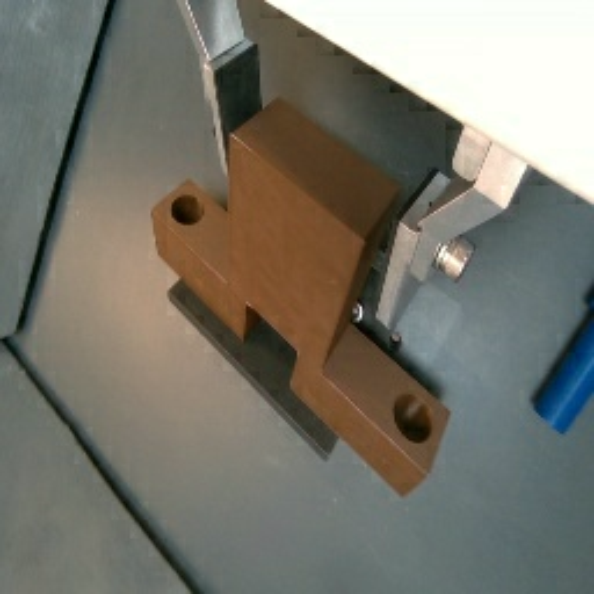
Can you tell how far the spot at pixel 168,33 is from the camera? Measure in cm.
Close to 25.3 cm.
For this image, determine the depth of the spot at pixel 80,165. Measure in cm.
29.0 cm.
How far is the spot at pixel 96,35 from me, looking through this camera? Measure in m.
It's about 0.267 m away.
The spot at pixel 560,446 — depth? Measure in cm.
That's 18.5 cm.
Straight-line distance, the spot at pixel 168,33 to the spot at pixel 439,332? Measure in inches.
Approximately 9.3 in.
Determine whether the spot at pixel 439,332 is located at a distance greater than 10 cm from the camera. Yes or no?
Yes.
